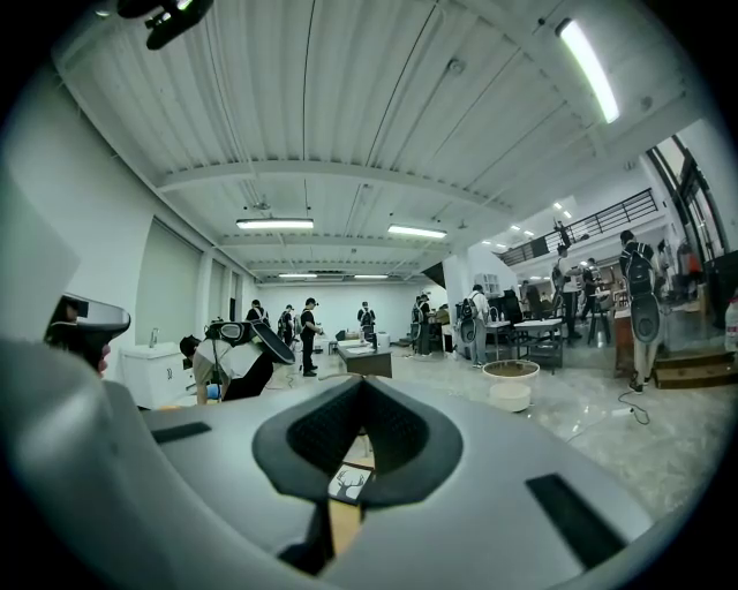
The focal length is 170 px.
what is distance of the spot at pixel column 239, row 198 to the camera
Approximately 2.01 m.

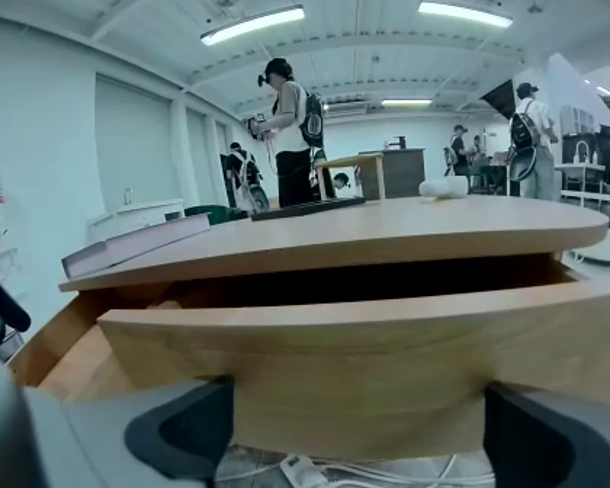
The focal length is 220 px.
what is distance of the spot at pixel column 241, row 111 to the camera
Approximately 4.77 m.

